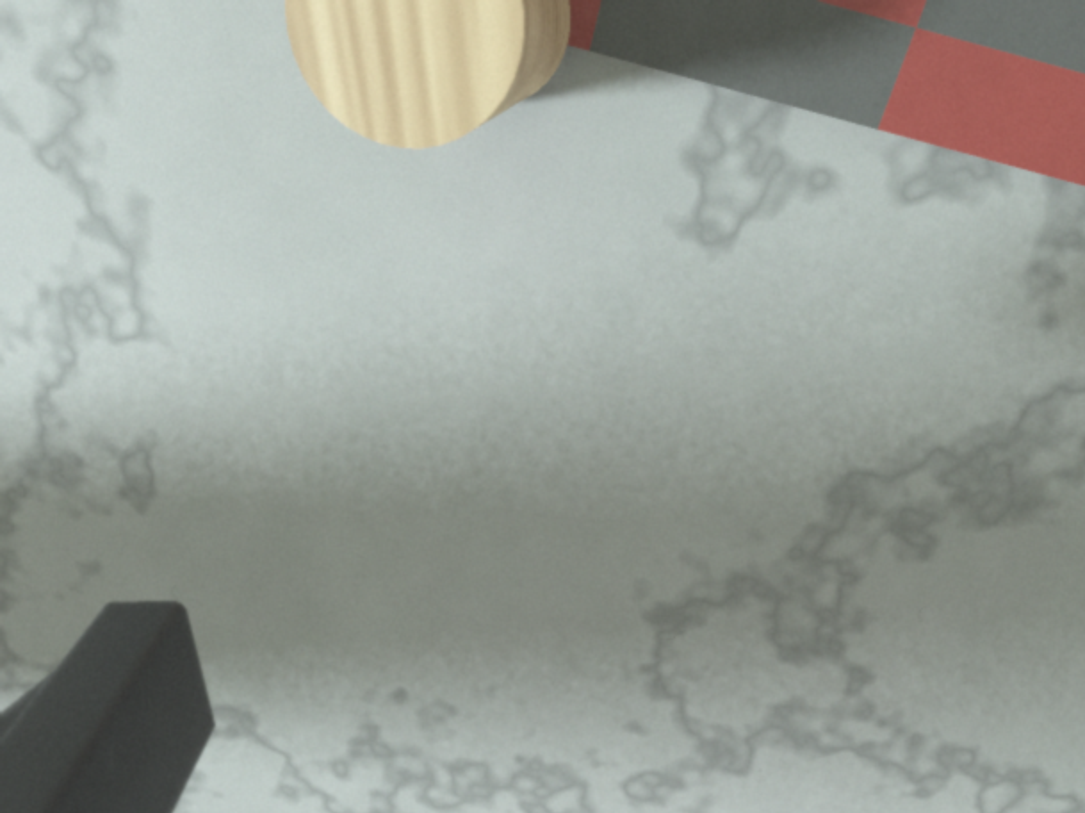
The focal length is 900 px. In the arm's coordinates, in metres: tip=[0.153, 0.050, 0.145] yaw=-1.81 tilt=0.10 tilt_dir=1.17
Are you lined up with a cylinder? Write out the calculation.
Cylinder: at (424, 61)
Spot straight below the gripper: (676, 332)
Gap right in the image ≈ -0.036 m
Gap up in the image ≈ 0.058 m
Image right, in the arm's axes = (cos(yaw), sin(yaw)) = (cos(-1.81), sin(-1.81)) = (-0.237, -0.972)
Image up, in the arm's axes = (-sin(yaw), cos(yaw)) = (0.972, -0.237)
Move = gap right · image right + gap up · image up = -0.036 · (-0.237, -0.972) + 0.058 · (0.972, -0.237) = (0.065, 0.021) m
Goal = tip + move = (0.153, 0.050) + (0.065, 0.021) = (0.218, 0.071) m
Length of the move = √(0.065² + 0.021²) = 0.068 m
Lined up (within 0.02 m)? 0.068 ≥ 0.02, so no
